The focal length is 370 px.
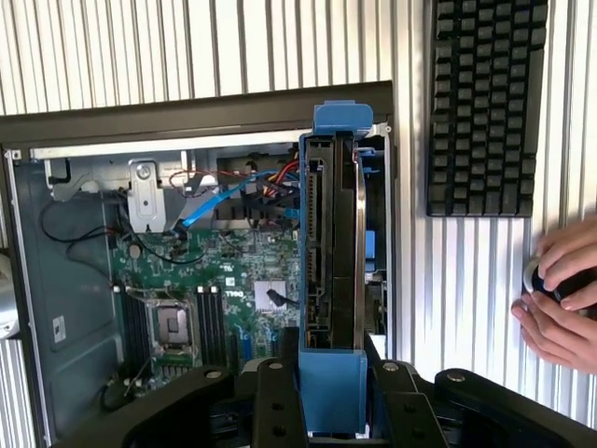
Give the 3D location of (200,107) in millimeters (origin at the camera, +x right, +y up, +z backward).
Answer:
(-93, 114, -346)

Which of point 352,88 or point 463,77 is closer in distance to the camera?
point 352,88

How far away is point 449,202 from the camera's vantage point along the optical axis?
17.74 inches

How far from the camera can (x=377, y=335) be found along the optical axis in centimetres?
34.8

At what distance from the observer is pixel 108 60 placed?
1.776ft

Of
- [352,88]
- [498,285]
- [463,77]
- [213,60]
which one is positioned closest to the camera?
[352,88]

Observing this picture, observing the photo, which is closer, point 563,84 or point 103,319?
point 563,84

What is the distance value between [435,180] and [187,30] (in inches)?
15.60

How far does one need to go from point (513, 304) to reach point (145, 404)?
0.51 m

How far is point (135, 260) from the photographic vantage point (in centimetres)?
55.3

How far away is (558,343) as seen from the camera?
16.96 inches

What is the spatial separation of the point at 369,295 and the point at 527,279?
22.1 cm

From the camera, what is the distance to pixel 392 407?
0.284 feet

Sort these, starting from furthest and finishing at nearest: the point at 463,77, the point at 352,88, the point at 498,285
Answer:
the point at 498,285 → the point at 463,77 → the point at 352,88

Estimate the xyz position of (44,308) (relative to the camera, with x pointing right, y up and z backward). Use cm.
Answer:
(-30.1, -9.6, -43.1)

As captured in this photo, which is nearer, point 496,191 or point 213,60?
point 496,191

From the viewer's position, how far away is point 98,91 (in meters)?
0.55

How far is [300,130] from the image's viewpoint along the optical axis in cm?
33.1

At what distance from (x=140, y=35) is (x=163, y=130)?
0.27m

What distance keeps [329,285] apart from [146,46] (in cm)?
54.8

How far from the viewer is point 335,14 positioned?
47.4 cm

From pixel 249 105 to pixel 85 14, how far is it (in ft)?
1.29

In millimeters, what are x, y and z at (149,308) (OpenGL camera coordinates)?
(-226, -122, -556)
